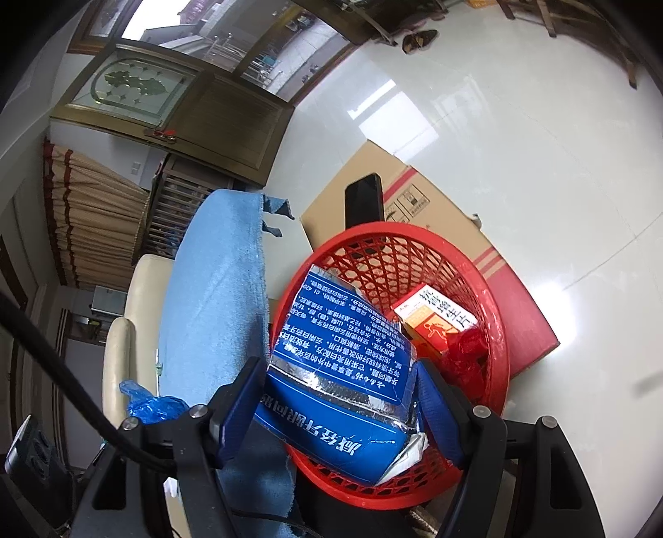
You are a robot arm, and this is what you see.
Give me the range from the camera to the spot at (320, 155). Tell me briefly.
Somewhere near 1357 mm.
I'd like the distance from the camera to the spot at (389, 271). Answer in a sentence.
That's 245 mm.
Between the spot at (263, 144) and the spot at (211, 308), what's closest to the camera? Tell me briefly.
The spot at (211, 308), it seems.
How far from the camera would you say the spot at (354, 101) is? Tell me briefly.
1254 mm.
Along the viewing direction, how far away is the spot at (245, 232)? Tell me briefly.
About 304 mm.
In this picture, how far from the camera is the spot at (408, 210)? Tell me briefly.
About 326 mm from the camera.
